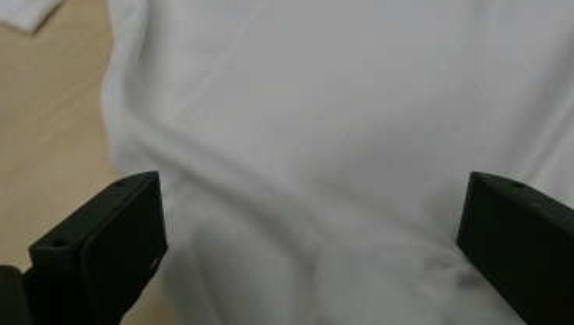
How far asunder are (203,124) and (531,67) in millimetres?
126

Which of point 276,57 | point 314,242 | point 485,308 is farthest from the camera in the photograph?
point 276,57

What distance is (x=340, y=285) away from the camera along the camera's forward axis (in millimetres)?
114

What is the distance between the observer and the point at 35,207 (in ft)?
0.402

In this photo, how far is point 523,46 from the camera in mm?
130

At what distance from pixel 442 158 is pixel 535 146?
0.108ft

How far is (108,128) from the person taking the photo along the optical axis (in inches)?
5.25

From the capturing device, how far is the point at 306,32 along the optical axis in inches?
5.64

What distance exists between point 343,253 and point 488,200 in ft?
0.167

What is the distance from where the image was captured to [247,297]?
0.375 feet

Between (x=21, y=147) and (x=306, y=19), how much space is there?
0.128 m

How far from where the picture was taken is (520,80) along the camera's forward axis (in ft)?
0.413

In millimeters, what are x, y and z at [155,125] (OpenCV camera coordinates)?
(-53, -15, 135)

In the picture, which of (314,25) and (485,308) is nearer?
(485,308)

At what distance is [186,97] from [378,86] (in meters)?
0.078

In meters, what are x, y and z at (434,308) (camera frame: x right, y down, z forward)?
(0.047, 0.047, 0.108)

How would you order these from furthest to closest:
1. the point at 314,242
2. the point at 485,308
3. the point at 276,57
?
the point at 276,57
the point at 314,242
the point at 485,308

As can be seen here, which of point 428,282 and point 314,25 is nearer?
point 428,282

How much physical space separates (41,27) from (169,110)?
0.084 metres

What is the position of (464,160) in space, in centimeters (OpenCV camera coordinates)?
(6.3, -0.1, 12.2)

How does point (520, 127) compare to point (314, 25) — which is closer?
point (520, 127)

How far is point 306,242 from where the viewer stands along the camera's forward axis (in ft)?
0.392

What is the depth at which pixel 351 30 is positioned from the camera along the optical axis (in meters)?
0.141
